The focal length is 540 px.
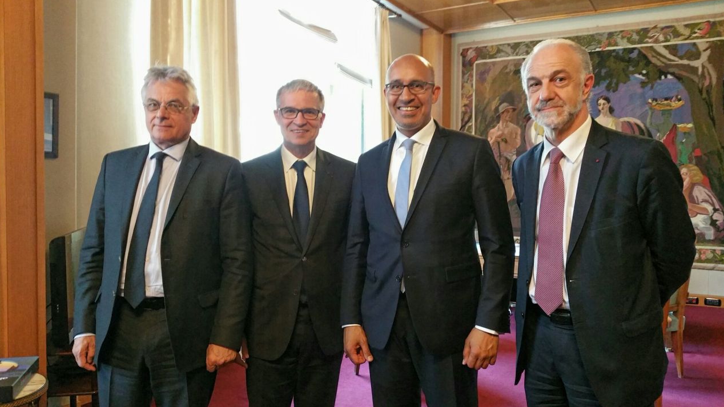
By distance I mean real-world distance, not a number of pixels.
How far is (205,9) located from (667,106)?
5.02m

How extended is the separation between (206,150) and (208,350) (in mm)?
701

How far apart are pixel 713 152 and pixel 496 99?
2.44m

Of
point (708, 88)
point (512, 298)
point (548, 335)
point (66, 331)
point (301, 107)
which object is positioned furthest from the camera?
point (708, 88)

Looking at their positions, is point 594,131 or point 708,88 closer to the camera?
point 594,131

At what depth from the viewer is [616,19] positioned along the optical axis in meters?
6.22

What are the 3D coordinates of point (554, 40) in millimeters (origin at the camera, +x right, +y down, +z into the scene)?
(636, -539, 1792)

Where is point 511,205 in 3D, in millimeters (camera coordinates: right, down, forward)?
(1884, 29, 6803)

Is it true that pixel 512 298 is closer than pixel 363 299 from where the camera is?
No

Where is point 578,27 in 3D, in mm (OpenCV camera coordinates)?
(2571, -2099, 6439)

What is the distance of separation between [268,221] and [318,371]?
589mm

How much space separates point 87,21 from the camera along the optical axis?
3.04 meters

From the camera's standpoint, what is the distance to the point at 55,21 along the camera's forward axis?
9.33 ft

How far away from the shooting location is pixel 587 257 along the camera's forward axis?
166 cm

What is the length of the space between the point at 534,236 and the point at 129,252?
1356mm

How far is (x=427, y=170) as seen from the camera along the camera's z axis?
6.15 feet

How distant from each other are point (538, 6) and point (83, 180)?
5135 millimetres

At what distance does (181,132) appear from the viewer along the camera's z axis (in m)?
1.88

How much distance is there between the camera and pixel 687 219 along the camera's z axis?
5.43ft

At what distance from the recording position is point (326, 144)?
5.28 meters

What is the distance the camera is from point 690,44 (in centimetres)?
588

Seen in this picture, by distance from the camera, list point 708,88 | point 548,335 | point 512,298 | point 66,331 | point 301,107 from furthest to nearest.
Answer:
point 708,88, point 512,298, point 66,331, point 301,107, point 548,335

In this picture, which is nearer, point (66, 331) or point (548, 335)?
point (548, 335)
